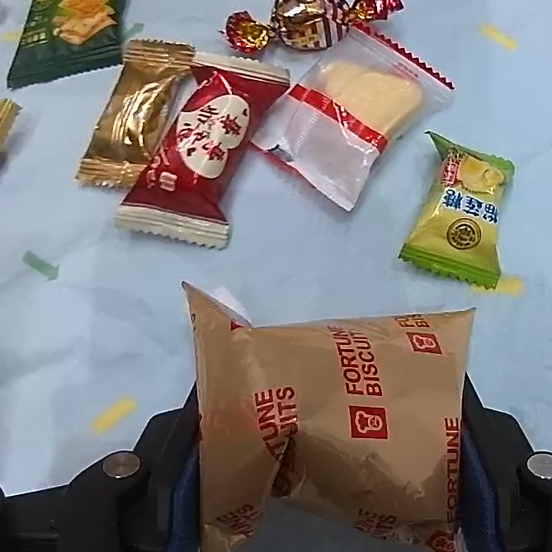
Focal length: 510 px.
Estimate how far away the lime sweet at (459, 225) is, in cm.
15.0
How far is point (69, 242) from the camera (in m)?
0.15
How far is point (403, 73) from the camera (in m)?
0.16
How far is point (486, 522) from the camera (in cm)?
6.7
